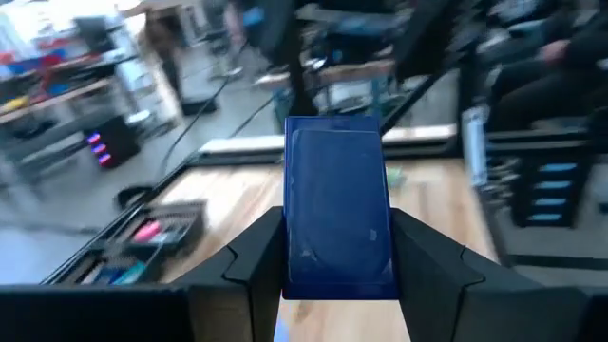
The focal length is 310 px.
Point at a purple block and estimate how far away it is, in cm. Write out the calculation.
Position in the image: (338, 218)
Edge pixels: (341, 116), (341, 299)
Size in the image = 299 − 116 = 183 px
Real size ≈ 6.1 cm
Distance from the camera = focal length × real size / size in the image = 310 × 6.1 / 183 = 10.3 cm
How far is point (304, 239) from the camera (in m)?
0.094
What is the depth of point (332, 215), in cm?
9.7
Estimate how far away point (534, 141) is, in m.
0.651
